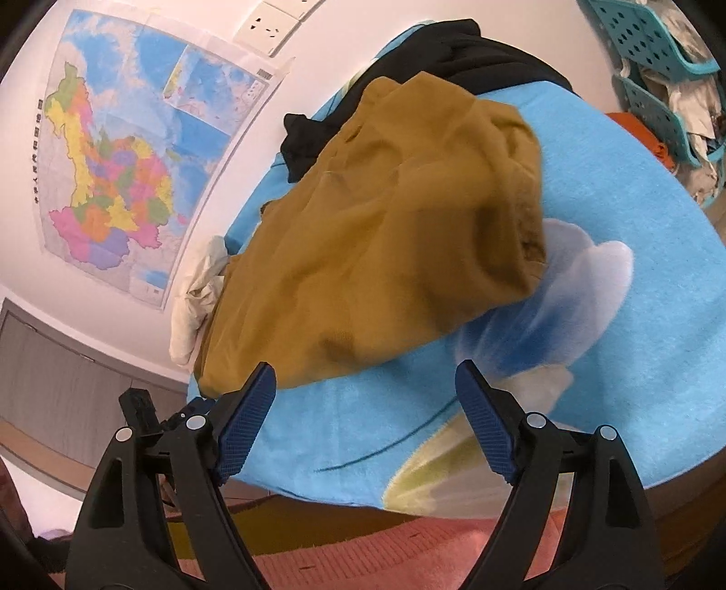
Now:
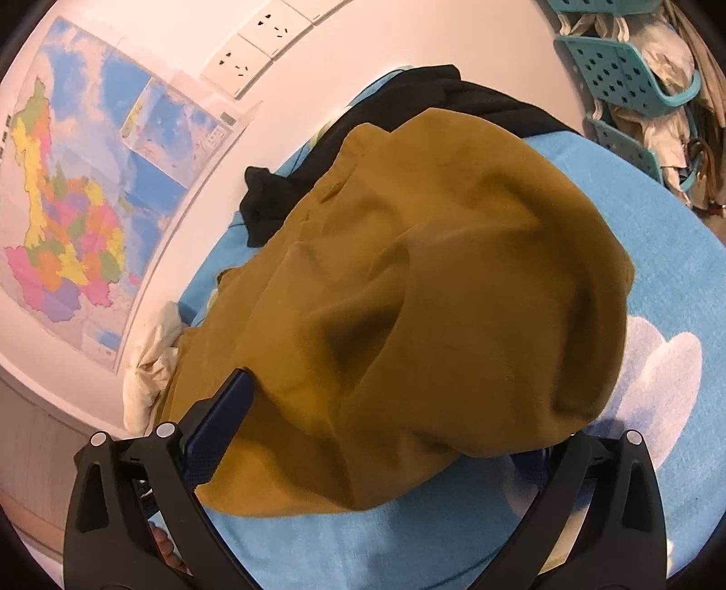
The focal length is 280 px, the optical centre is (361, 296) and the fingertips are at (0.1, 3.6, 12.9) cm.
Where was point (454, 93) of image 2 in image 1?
[460, 48]
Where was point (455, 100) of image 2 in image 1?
[460, 54]
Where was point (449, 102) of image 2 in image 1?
[454, 57]
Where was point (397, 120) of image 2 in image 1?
[407, 74]
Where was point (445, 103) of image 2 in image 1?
[451, 58]
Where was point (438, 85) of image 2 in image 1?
[447, 42]
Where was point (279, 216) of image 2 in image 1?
[314, 154]
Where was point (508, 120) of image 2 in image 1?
[493, 73]
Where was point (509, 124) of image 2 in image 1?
[492, 77]
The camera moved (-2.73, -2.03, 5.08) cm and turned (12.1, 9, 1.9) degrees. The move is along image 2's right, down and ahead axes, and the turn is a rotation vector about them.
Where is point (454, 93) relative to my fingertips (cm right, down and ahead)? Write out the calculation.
In image 1: (460, 48)
Lens distortion: too large to triangulate
Depth: about 20.1 cm
Right of the camera: about 8.7 cm
Down from the camera: about -19.0 cm
Offset = (right, down, depth) - fingertips = (8.7, -19.0, 20.1) - (0.1, 3.6, 12.9) = (8.6, -22.6, 7.2) cm
Between the fingers? no
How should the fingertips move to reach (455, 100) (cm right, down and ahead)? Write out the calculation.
In image 1: (460, 54)
Lens distortion: too large to triangulate
Depth: about 18.4 cm
Right of the camera: about 7.9 cm
Down from the camera: about -16.6 cm
Offset = (right, down, depth) - fingertips = (7.9, -16.6, 18.4) - (0.1, 3.6, 12.9) = (7.8, -20.2, 5.5) cm
Between the fingers? no
